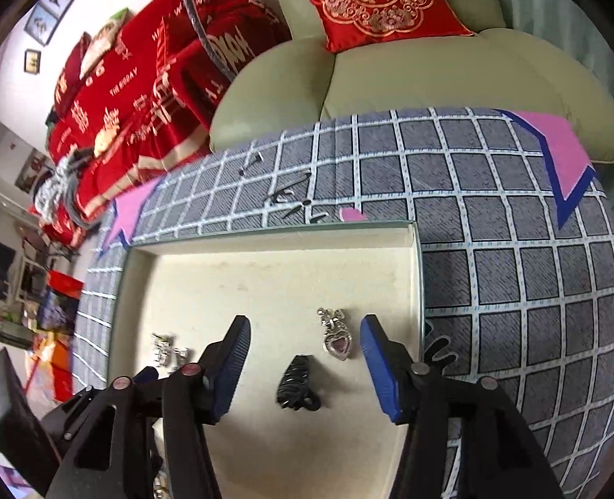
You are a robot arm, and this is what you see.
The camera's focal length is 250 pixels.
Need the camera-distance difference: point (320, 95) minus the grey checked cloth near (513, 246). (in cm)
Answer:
~28.0 cm
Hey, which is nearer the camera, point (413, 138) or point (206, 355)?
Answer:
point (206, 355)
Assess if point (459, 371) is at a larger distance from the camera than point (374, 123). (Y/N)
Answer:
N
